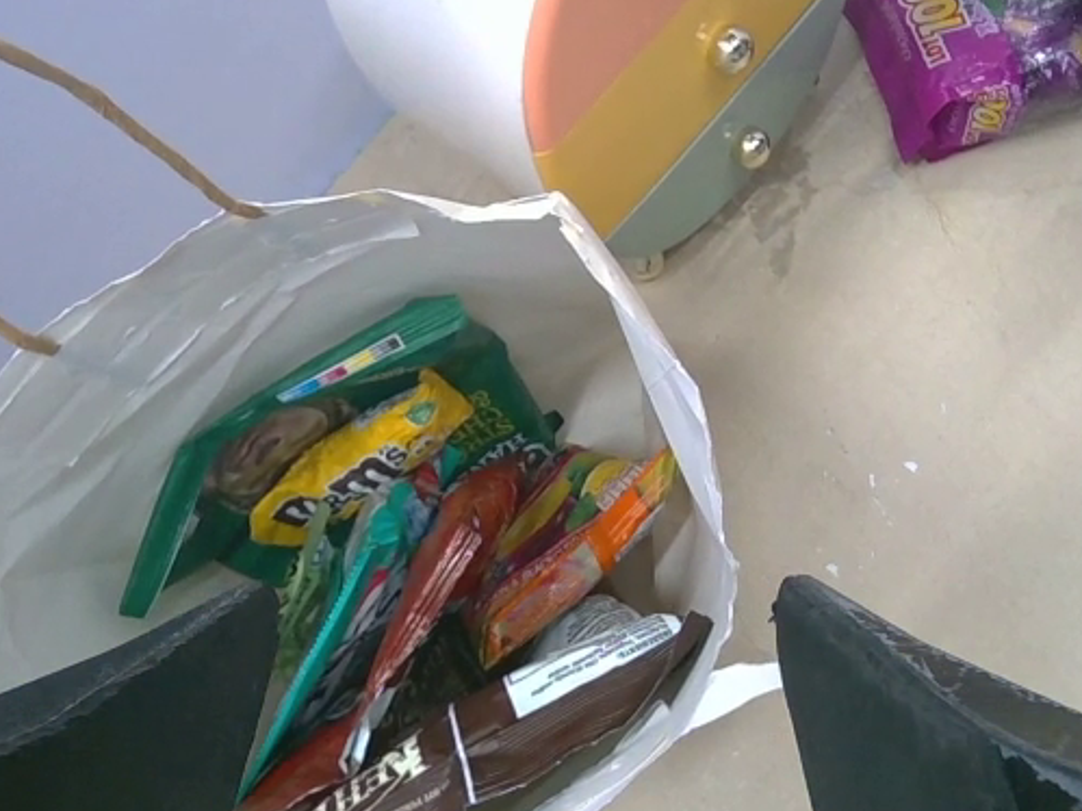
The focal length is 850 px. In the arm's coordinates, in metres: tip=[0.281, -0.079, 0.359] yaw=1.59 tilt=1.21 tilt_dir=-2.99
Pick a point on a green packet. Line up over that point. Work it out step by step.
Green packet: at (248, 447)
Going straight down, the gripper lands at: (685, 673)
Gap right in the picture ≈ -0.191 m
Gap up in the picture ≈ 0.104 m
Picture right, in the arm's axes = (cos(yaw), sin(yaw)) = (cos(1.59), sin(1.59)) = (-0.019, 1.000)
Picture up, in the arm's axes = (-sin(yaw), cos(yaw)) = (-1.000, -0.019)
Move = gap right * picture right + gap up * picture up = -0.191 * (-0.019, 1.000) + 0.104 * (-1.000, -0.019) = (-0.100, -0.193) m
New position = tip + move = (0.281, -0.079) + (-0.100, -0.193) = (0.181, -0.272) m
Length of the move = sqrt((-0.100)^2 + (-0.193)^2) = 0.217 m
Lined up before moving (within 0.02 m)? 0.217 >= 0.02, so no
